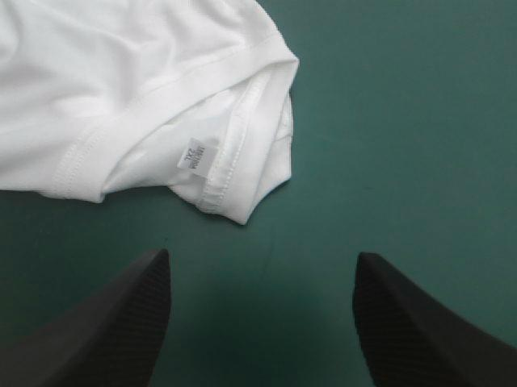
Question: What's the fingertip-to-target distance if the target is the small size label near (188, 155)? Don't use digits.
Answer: eighty-three millimetres

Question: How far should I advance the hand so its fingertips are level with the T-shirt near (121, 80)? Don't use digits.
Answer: one hundred thirty millimetres

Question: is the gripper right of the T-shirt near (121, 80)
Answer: yes

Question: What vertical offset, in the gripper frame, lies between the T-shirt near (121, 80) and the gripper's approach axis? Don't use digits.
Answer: up by forty-three millimetres

